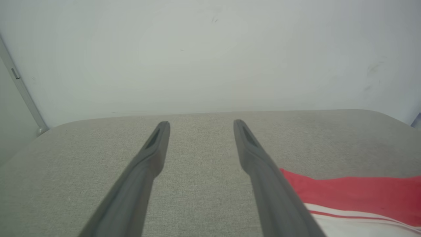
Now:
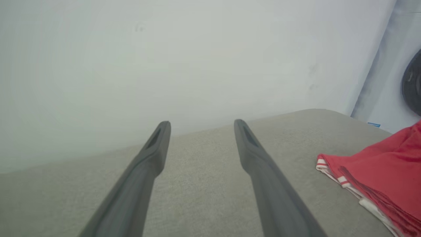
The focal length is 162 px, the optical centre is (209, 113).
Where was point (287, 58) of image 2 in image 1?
[346, 55]
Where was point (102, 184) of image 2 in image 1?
[184, 130]
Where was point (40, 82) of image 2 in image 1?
[140, 56]
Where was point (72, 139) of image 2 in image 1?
[153, 102]
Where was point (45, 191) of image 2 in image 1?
[148, 129]
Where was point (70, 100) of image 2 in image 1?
[157, 73]
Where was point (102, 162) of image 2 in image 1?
[181, 118]
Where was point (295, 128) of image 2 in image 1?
[340, 120]
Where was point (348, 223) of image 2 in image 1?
[370, 190]
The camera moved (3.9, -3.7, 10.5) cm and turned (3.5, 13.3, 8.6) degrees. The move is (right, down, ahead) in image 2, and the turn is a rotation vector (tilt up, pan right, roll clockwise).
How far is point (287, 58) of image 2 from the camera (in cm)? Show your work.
Same point in image 1: (346, 55)
Lens distortion: small
Corrected for the turn = (346, 55) rotated by (-3.5, -13.3, -8.6) degrees = (282, 59)
Shift in x = 282 − 287 = -5 px, too small to triangulate
Estimated depth ≈ 64.9 cm
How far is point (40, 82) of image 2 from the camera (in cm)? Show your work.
Same point in image 1: (140, 56)
Lens distortion: too large to triangulate
Estimated depth ≈ 37.7 cm
